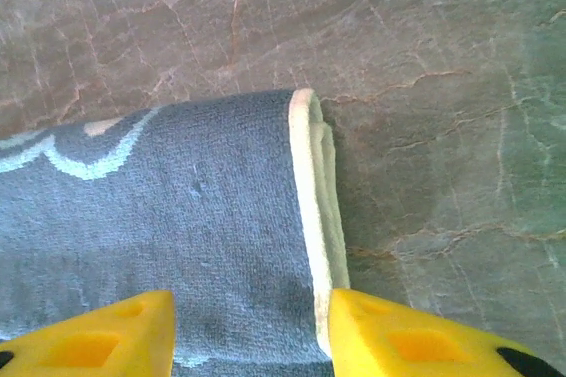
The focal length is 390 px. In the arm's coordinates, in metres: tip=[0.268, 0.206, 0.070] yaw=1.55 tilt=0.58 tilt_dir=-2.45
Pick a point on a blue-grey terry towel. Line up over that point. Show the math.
Blue-grey terry towel: pixel (204, 201)
Spot straight below the gripper: (283, 277)
Offset right in the picture ≈ -0.028 m
Offset up in the picture ≈ 0.021 m
Picture right, in the arm's axes = (cos(yaw), sin(yaw)) = (cos(1.55), sin(1.55)) = (0.021, 1.000)
Picture up, in the arm's axes = (-sin(yaw), cos(yaw)) = (-1.000, 0.021)
Move = offset right × picture right + offset up × picture up = -0.028 × (0.021, 1.000) + 0.021 × (-1.000, 0.021) = (-0.022, -0.028) m
Goal = tip + move = (0.268, 0.206) + (-0.022, -0.028) = (0.246, 0.178) m
Length of the move = √((-0.022)² + (-0.028)²) = 0.036 m
Lined up before the move (within 0.02 m)? 0.036 ≥ 0.02, so no
